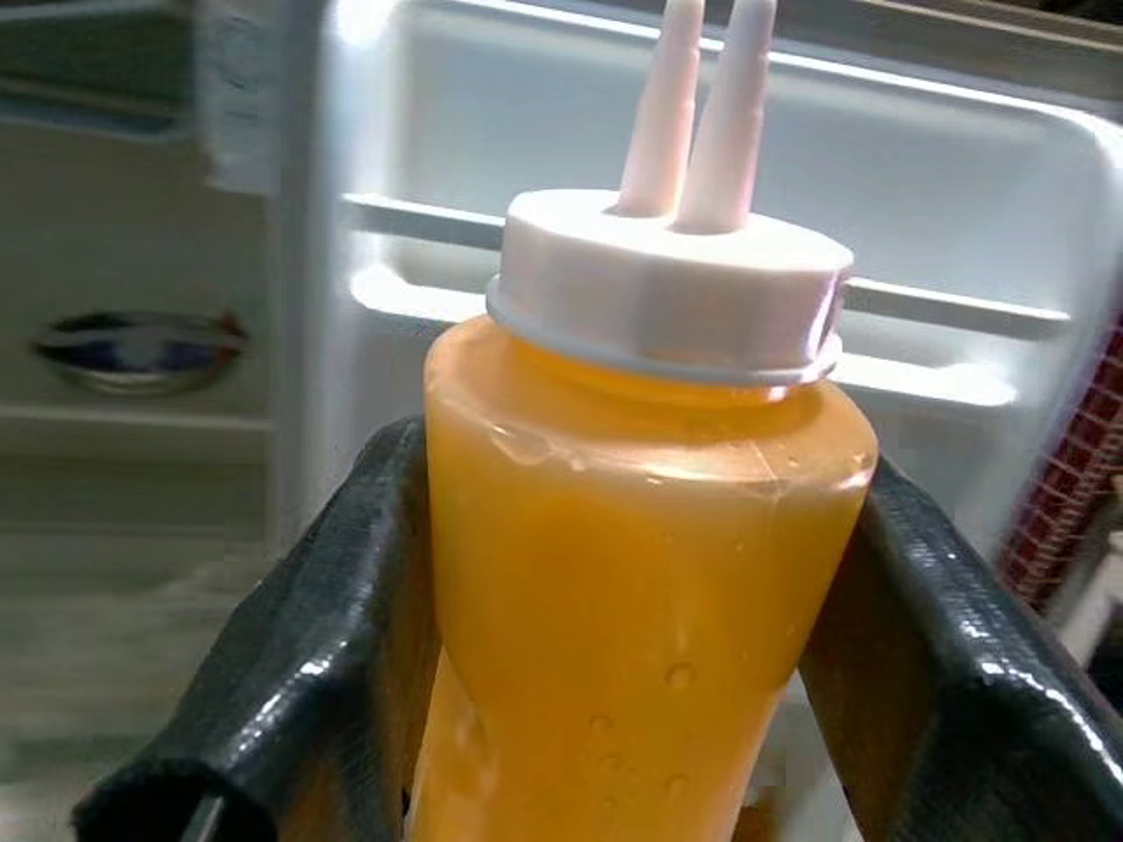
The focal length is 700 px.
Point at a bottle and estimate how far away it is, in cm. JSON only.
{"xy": [653, 465], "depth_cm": 6.0}
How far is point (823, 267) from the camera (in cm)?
6.2
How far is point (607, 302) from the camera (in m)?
0.061
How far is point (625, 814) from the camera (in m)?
0.080
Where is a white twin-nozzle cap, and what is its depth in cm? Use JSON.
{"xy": [657, 279], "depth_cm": 5.9}
